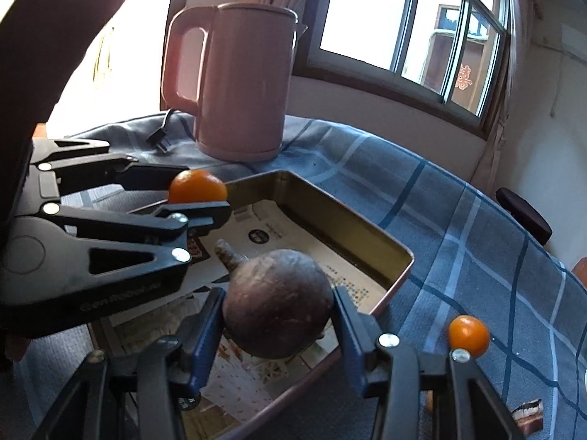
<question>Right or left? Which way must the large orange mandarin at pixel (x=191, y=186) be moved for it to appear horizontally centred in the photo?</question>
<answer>right</answer>
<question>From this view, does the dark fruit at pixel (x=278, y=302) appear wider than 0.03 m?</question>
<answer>yes</answer>
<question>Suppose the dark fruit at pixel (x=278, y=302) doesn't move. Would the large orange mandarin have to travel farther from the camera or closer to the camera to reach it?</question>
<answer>closer</answer>
